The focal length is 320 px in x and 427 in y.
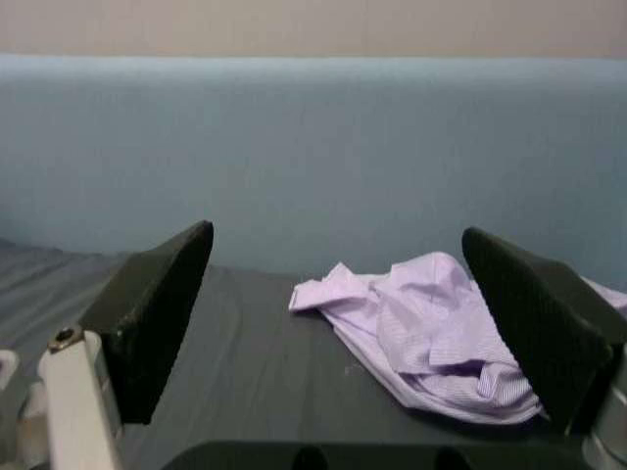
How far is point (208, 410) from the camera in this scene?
1.407 ft

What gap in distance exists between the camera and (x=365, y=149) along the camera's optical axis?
70.8cm

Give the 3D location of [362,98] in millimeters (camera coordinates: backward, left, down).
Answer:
(-685, -115, -219)

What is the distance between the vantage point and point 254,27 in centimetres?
80.3

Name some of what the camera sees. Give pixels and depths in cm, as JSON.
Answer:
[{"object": "shirt", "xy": [430, 314], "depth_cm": 54.1}]

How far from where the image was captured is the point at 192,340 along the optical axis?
537 millimetres

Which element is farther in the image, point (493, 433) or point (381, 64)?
point (381, 64)

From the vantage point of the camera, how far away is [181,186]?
78.8 centimetres

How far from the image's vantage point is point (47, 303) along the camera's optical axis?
0.60m

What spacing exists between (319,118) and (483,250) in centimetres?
62.2

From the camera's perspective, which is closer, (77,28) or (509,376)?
(509,376)

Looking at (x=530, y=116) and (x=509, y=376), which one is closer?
(x=509, y=376)

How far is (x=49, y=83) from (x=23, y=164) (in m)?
0.19

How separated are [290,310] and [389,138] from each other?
0.35 meters

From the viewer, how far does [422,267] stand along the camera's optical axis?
592 mm

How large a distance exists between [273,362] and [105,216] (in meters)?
0.62

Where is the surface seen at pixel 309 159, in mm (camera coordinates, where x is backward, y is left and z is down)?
(-730, 0, -129)

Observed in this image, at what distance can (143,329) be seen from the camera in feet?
0.27
